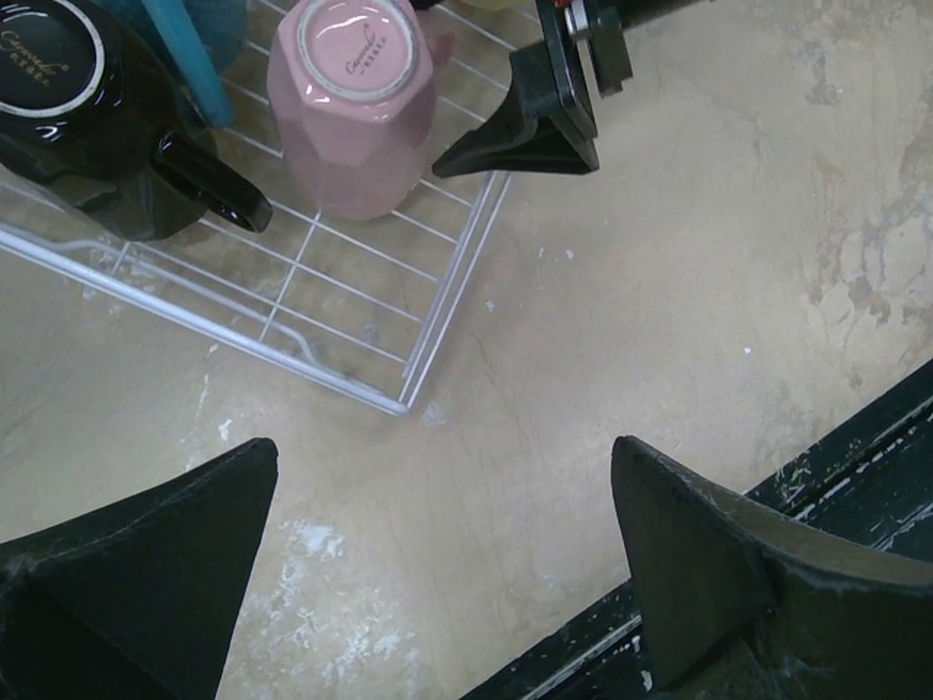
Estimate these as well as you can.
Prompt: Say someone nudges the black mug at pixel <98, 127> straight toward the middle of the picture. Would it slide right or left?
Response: Right

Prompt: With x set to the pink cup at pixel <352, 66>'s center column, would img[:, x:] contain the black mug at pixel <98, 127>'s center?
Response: No

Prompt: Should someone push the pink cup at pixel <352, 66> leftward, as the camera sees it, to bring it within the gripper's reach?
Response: No

